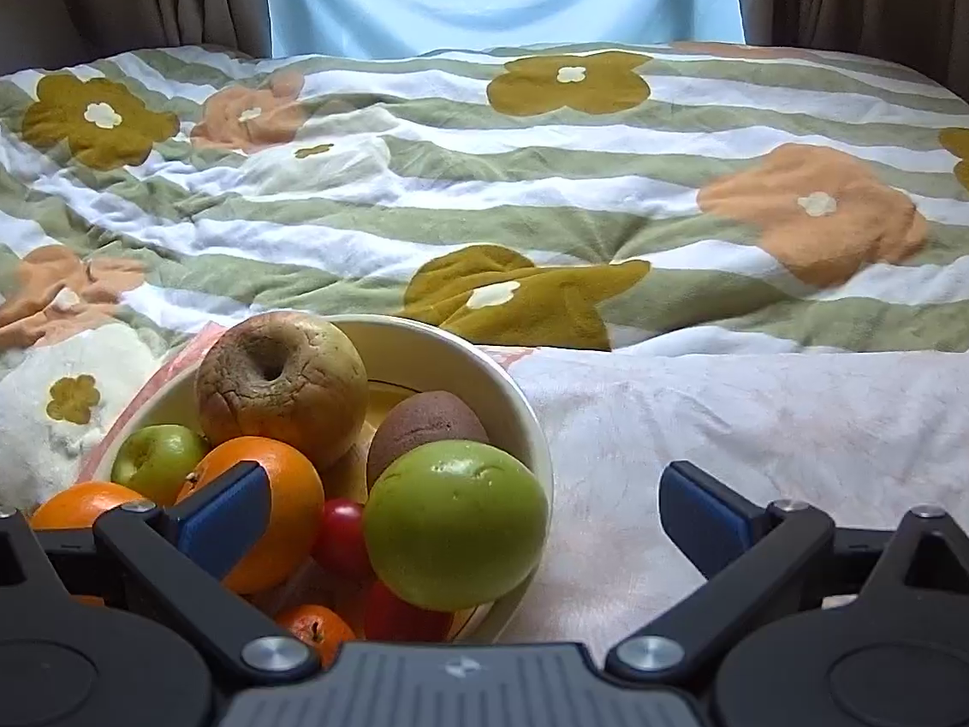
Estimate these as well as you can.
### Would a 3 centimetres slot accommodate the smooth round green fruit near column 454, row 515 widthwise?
No.

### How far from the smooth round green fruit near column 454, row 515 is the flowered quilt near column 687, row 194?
655 millimetres.

